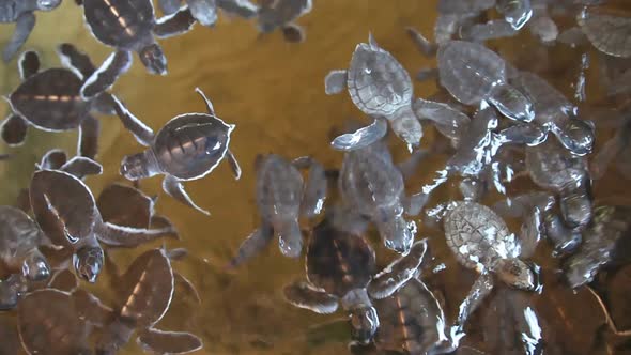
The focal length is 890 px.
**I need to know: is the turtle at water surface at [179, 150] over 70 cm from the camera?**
No

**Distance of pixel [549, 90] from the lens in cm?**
48.8 cm from the camera.

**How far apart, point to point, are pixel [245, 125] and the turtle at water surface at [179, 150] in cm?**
It comes to 4.1 cm.

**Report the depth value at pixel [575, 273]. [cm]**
About 47.7 cm from the camera.

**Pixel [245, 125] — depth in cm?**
About 52.1 cm.

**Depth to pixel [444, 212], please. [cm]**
Approximately 49.3 cm.

